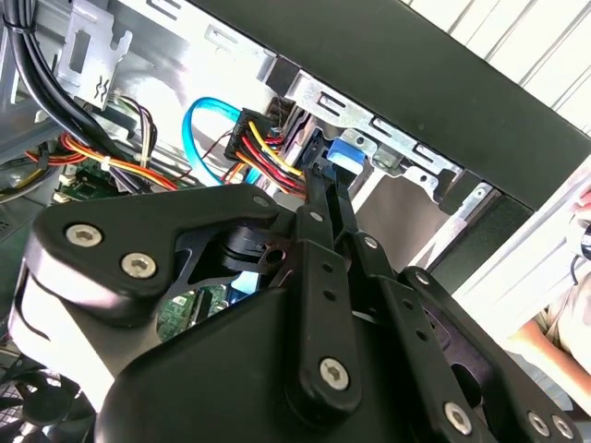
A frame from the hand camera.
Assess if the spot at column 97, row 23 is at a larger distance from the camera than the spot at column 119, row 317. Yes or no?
Yes.
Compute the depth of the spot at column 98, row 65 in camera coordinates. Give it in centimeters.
24.0
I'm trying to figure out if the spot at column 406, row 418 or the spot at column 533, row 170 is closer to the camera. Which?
spot at column 406, row 418
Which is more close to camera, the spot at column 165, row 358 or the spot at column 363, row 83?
spot at column 165, row 358
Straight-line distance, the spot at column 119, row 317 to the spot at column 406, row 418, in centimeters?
5.8
